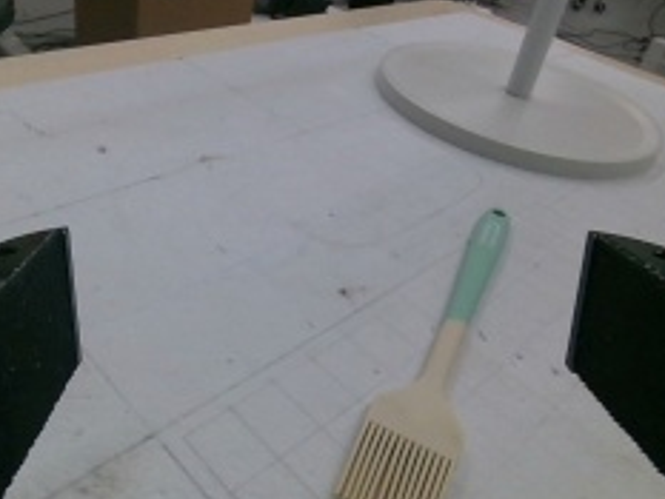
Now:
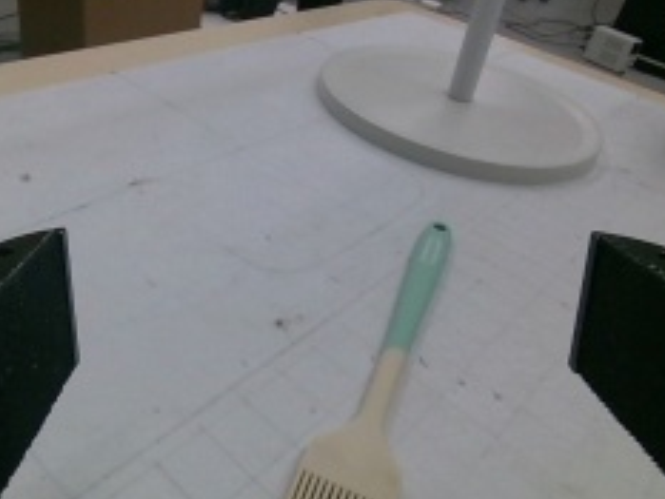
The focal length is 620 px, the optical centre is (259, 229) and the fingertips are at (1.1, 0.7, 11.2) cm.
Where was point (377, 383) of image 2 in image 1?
[438, 352]
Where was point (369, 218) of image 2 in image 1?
[429, 201]
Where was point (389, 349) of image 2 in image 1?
[449, 322]
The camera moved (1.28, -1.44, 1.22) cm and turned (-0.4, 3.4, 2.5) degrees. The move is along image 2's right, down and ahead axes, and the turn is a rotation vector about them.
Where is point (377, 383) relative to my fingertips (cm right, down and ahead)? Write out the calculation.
In image 1: (438, 352)
Lens distortion: small
With the camera's turn undone = (438, 352) rotated by (0.4, -3.4, -2.5) degrees = (404, 339)
Disparity in y = 339 − 383 = -44 px
Pixels from centre = 339 − 229 = 110 px
Depth = (focal length × move down − pixels from centre × move ahead) ÷ disparity = (620 × (-1.44) − 110 × 1.22) ÷ (-44) = (-892.8 − 134.2) ÷ (-44) = -1027 ÷ (-44) = 23.3 cm
Right of the camera = (x − centre x) × depth ÷ focal length = (377 − 259) × 23.3 ÷ 620 = 4.4 cm
Down from the camera = (y − centre y) × depth ÷ focal length = (383 − 229) × 23.3 ÷ 620 = 5.8 cm
Offset = (right, down, depth) − fingertips = (4.4, 5.8, 23.3) − (1.1, 0.7, 11.2) = (3.3, 5.1, 12.1) cm
Is that point where the fingertips would close? no
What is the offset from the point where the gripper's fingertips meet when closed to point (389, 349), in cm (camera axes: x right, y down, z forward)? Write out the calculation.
In image 1: (449, 322)
Lens distortion: small
With the camera's turn undone = (449, 322) rotated by (0.4, -3.4, -2.5) degrees = (413, 309)
Disparity in y = 309 − 349 = -40 px
Pixels from centre = 309 − 229 = 80 px
Depth = (focal length × move down − pixels from centre × move ahead) ÷ disparity = (620 × (-1.44) − 80 × 1.22) ÷ (-40) = (-892.8 − 97.6) ÷ (-40) = -990.4 ÷ (-40) = 24.8 cm
Right of the camera = (x − centre x) × depth ÷ focal length = (389 − 259) × 24.8 ÷ 620 = 5.2 cm
Down from the camera = (y − centre y) × depth ÷ focal length = (349 − 229) × 24.8 ÷ 620 = 4.8 cm
Offset = (right, down, depth) − fingertips = (5.2, 4.8, 24.8) − (1.1, 0.7, 11.2) = (4.1, 4.1, 13.6) cm
Is that point where the fingertips would close? no
